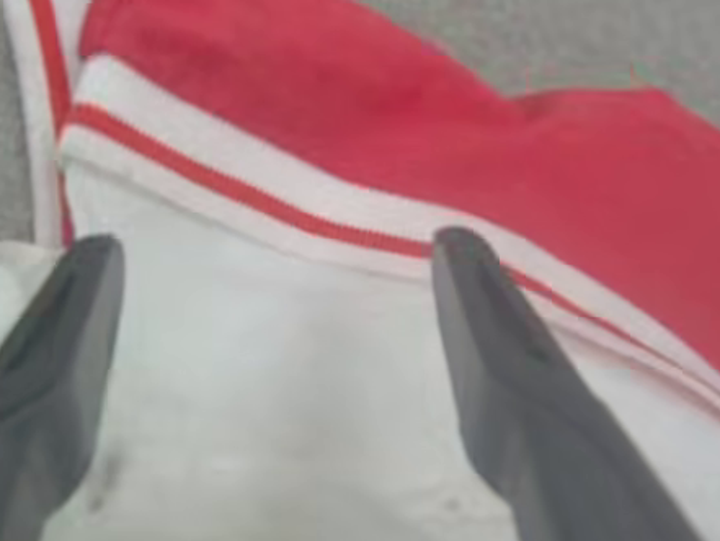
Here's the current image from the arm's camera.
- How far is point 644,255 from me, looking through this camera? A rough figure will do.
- 7 inches
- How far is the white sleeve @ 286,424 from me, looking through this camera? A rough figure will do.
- 5 inches
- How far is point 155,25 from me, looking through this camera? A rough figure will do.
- 5 inches
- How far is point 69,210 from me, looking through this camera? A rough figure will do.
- 5 inches
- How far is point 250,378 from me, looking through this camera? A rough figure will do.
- 5 inches
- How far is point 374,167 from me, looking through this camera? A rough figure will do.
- 6 inches
